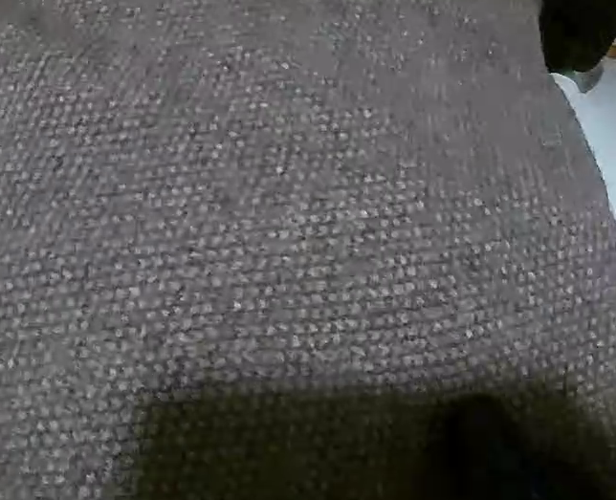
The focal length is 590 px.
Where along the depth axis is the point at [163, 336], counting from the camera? Around 0.099 m.
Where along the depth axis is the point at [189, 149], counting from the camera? Around 0.120 m.
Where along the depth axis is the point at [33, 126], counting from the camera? Around 0.119 m.
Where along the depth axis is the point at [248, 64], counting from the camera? Around 0.133 m.
